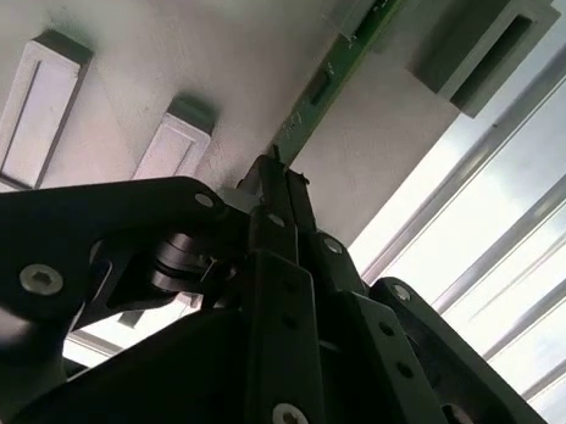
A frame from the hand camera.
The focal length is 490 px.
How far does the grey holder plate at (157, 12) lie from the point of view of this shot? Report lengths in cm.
15.1 cm
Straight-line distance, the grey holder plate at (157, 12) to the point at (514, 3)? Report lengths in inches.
4.1 in
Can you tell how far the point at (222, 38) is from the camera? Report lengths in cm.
15.7 cm
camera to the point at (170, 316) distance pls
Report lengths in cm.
22.8 cm
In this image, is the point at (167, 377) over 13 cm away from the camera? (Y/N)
N
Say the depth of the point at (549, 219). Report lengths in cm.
20.9 cm
